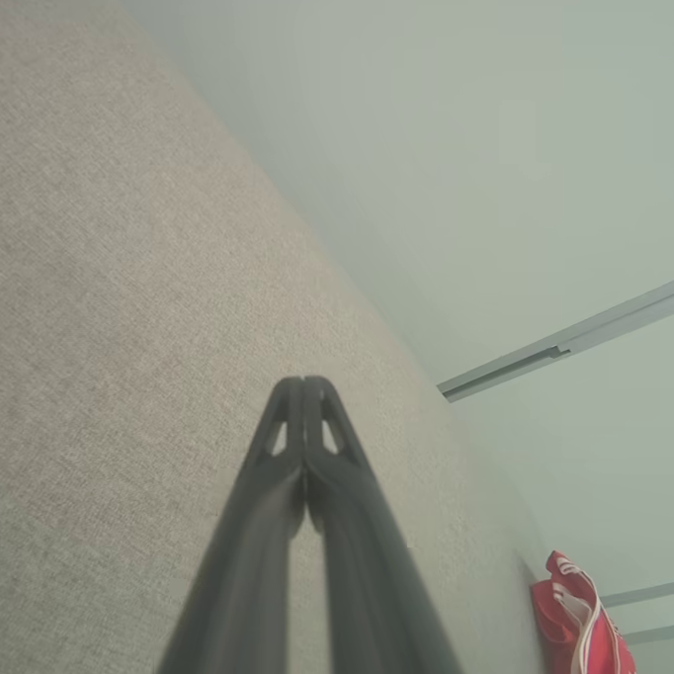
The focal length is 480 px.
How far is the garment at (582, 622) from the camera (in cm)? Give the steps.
Physical size ≈ 7.0 cm
Edges: (540, 634), (608, 616)
Size in the image = √((608 - 540)² + (634 - 616)²) = 70 px
Depth = focal length × physical size / size in the image = 480 × 7.0 / 70 = 48.0 cm
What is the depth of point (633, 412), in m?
0.989
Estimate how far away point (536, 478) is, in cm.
115.7
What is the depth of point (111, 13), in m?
0.347
